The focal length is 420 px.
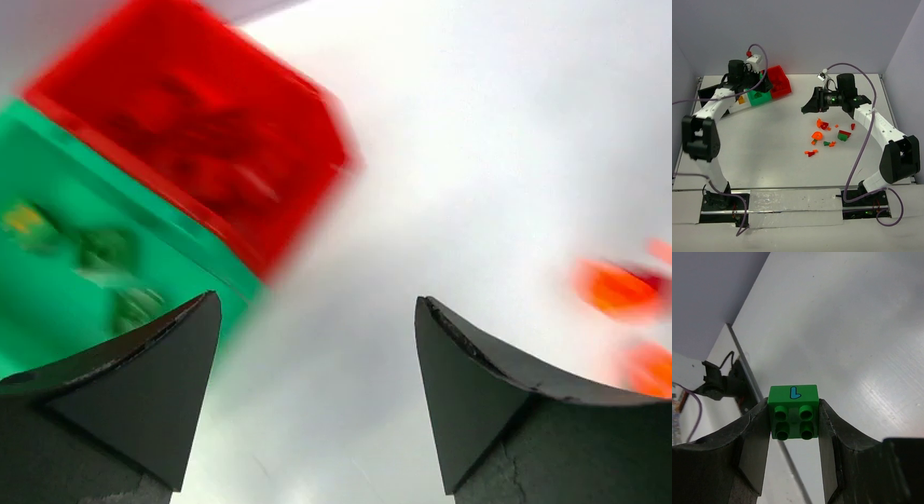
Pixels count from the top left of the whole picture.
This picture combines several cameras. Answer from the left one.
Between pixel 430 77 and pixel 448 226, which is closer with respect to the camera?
pixel 448 226

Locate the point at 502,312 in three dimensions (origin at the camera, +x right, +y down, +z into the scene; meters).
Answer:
(0.146, 0.053, 0.367)

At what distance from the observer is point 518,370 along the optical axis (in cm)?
8.3

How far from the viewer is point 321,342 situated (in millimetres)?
328

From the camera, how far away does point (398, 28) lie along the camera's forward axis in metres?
0.412

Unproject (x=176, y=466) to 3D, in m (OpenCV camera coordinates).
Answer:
(-0.043, 0.057, 0.111)

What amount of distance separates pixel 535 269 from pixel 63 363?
38.2 centimetres

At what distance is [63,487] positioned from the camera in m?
0.068

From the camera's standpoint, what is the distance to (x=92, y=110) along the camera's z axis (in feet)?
0.925

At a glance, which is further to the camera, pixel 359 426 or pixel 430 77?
pixel 430 77

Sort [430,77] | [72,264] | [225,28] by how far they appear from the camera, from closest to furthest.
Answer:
1. [225,28]
2. [72,264]
3. [430,77]

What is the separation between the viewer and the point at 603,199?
41.9 cm

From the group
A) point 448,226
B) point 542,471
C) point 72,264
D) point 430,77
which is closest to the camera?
point 542,471

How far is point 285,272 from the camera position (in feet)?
1.096

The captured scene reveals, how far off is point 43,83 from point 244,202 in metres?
0.139

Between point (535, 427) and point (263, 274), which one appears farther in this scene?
point (263, 274)

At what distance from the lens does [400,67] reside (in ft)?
1.318

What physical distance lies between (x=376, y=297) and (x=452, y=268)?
74 millimetres

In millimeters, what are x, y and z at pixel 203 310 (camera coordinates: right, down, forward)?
(-42, 19, 133)

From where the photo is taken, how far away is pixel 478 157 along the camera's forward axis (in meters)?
0.398

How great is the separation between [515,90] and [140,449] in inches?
17.86

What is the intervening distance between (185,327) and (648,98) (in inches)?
21.78

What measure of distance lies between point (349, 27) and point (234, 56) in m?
0.163
